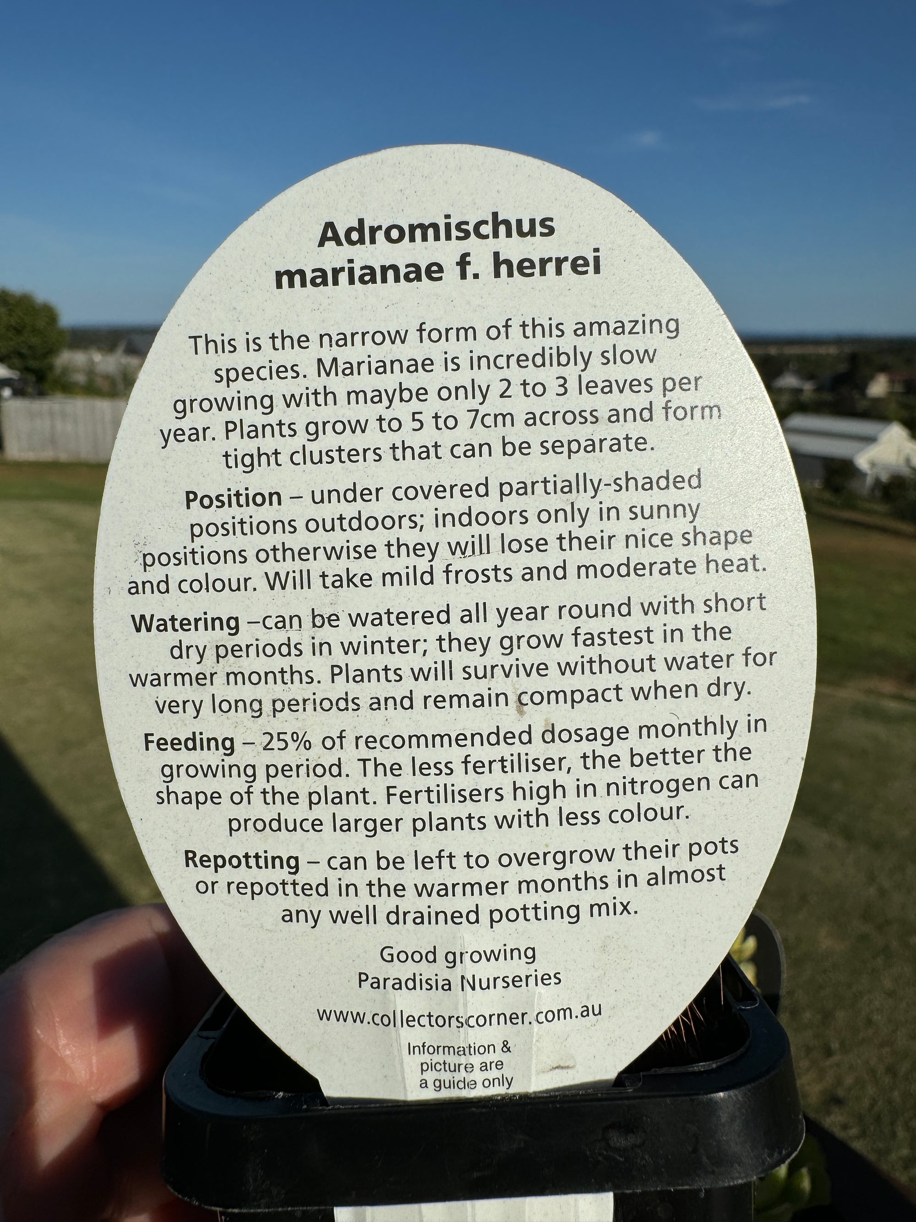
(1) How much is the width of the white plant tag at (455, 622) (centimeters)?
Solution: 7.2 centimeters
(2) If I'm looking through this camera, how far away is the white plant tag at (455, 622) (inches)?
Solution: 4.5 inches
